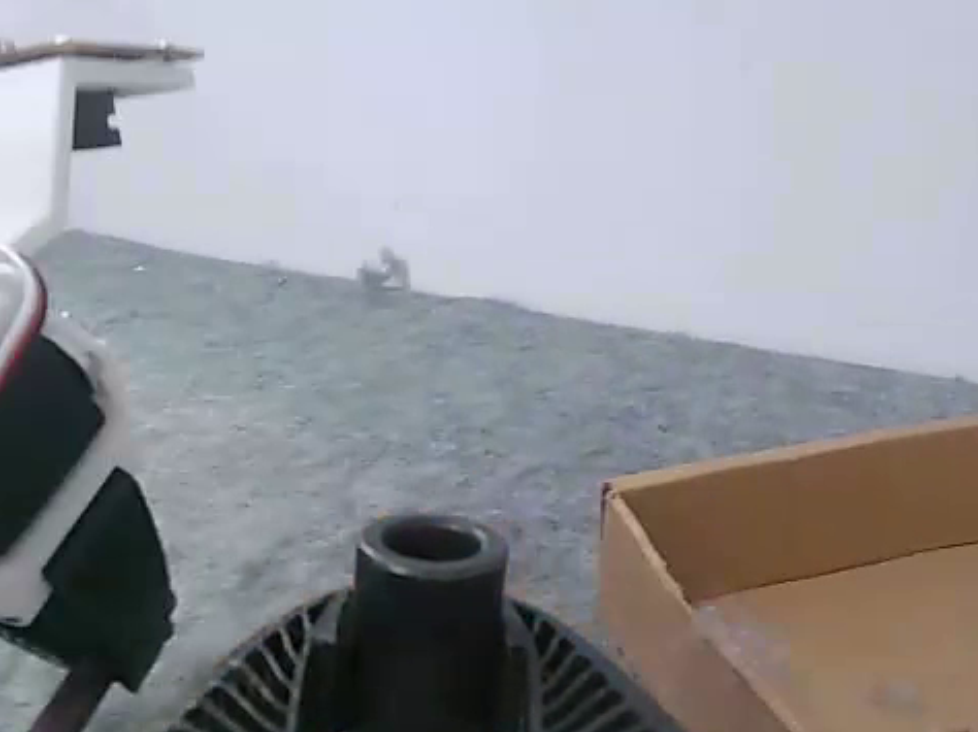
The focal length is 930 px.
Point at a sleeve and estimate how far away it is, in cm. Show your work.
Position in the image: (419, 695)
Edge pixels: (343, 666), (502, 674)
Span in the image = √((502 - 343)² + (674 - 666)²) = 159 px
Physical span ≈ 1.9 cm
Distance from the camera = focal length · physical span / span in the image = 930 · 1.9 / 159 = 11.1 cm
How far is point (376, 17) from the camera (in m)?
0.52
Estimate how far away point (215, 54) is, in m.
0.59
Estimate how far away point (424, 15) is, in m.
0.50
